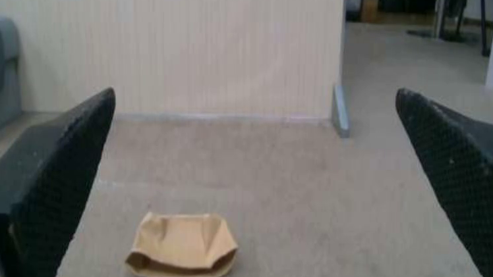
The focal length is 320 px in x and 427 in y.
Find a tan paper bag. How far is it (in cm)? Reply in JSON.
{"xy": [180, 247], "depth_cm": 56.7}
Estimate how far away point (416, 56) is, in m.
2.247
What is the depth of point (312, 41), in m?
1.169
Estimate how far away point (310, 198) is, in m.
0.776
